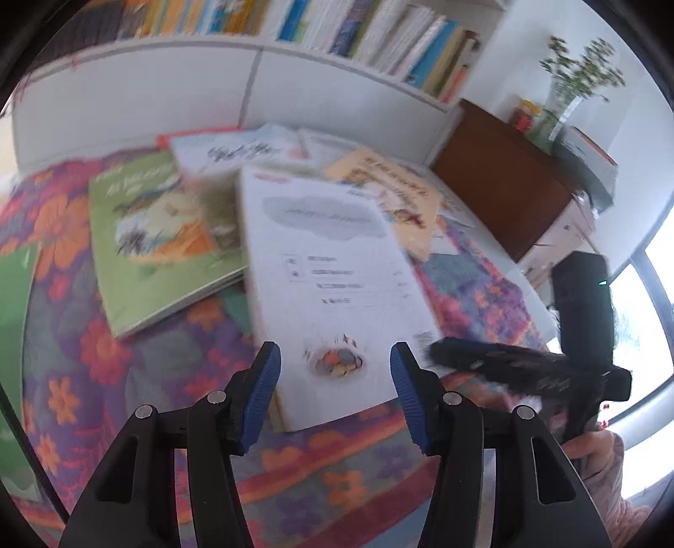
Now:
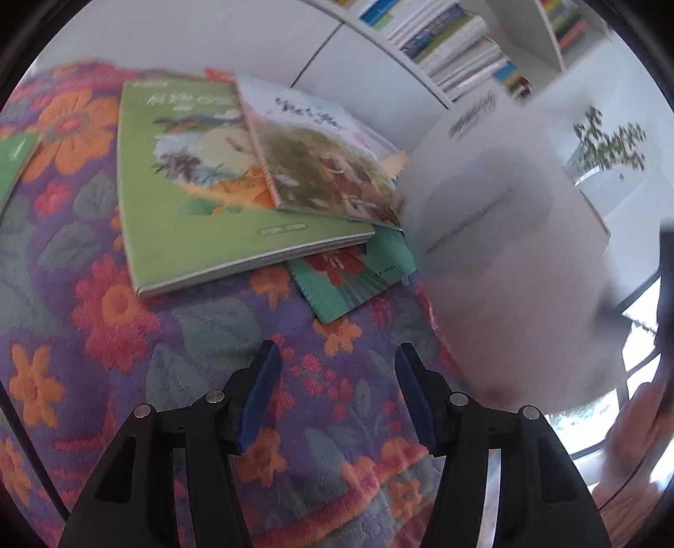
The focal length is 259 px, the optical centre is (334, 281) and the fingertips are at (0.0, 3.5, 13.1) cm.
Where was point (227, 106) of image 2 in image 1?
[167, 173]
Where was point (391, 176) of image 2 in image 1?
[337, 180]
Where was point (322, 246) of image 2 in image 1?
[237, 276]
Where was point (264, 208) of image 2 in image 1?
[193, 257]
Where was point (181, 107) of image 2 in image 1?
[132, 189]
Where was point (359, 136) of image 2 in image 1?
[295, 152]
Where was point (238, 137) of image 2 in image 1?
[175, 201]
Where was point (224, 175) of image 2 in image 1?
[162, 240]
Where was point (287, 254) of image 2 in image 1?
[210, 289]
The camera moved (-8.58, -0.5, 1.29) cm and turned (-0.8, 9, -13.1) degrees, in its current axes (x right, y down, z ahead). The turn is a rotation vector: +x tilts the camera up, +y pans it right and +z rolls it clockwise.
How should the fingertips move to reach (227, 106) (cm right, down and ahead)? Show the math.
In image 1: (167, 173)
Lens distortion: too large to triangulate
Estimated depth ≈ 17.5 cm
Right of the camera ≈ -9.4 cm
Down from the camera ≈ -15.4 cm
From the fingertips = (right, down, depth) − fingertips = (-9.4, -15.4, 17.5) − (0.0, 3.5, 13.1) = (-9.4, -18.9, 4.4) cm
Would closing now pinch that exact spot? no
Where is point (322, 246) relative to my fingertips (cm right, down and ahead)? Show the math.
In image 1: (237, 276)
Lens distortion: small
Corrected for the turn = (237, 276) rotated by (0.8, -9, 13.1) degrees = (192, 243)
Shift in x = 192 − 322 = -130 px
Pixels from centre = 192 − 334 = -142 px
Depth = (focal length × move right − pixels from centre × move ahead) / shift = (259 × (-8.58) − (-142) × 1.29) / (-130) = (-2222.22 − (-183.18)) / (-130) = -2039.04 / (-130) = 15.7 cm
Right of the camera = (x − centre x) × depth / focal length = (322 − 334) × 15.7 / 259 = -0.7 cm
Down from the camera = (y − centre y) × depth / focal length = (246 − 281) × 15.7 / 259 = -2.1 cm
From the fingertips = (right, down, depth) − fingertips = (-0.7, -2.1, 15.7) − (0.0, 3.5, 13.1) = (-0.7, -5.6, 2.6) cm
Would closing now pinch that exact spot? no
